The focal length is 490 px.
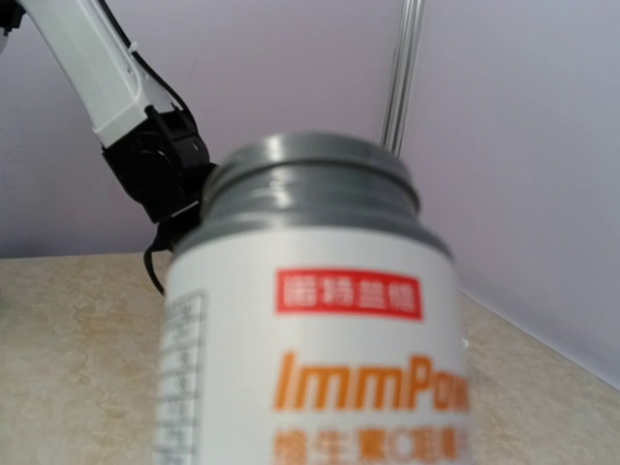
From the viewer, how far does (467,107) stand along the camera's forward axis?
826 millimetres

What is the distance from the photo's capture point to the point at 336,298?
60 mm

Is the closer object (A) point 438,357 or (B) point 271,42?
(A) point 438,357

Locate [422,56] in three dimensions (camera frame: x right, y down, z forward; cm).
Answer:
(23.0, -34.4, 92.0)

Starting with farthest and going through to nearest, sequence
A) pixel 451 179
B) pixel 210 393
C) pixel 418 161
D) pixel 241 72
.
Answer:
1. pixel 418 161
2. pixel 451 179
3. pixel 241 72
4. pixel 210 393

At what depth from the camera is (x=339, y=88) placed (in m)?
0.913

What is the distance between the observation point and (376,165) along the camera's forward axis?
3.09 inches

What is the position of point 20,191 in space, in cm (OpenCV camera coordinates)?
(-44.3, -6.5, 70.5)

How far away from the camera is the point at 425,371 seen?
6.1 cm

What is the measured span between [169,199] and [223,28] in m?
0.498

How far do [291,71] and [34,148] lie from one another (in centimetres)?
44.9

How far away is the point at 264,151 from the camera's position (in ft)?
0.263

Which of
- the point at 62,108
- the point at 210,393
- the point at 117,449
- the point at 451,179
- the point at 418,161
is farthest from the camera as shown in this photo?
the point at 418,161

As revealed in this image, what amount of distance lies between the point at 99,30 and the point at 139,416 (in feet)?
1.084

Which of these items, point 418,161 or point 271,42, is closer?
point 271,42

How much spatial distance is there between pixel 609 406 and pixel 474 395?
0.580 feet

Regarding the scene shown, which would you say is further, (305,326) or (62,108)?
(62,108)

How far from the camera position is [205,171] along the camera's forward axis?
41.4 cm

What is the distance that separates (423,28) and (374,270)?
96.6 cm

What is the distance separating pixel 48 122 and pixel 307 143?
2.436 feet

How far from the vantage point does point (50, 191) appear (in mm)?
727

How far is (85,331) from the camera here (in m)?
0.534

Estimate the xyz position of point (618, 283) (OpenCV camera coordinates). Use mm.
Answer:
(418, 67, 591)
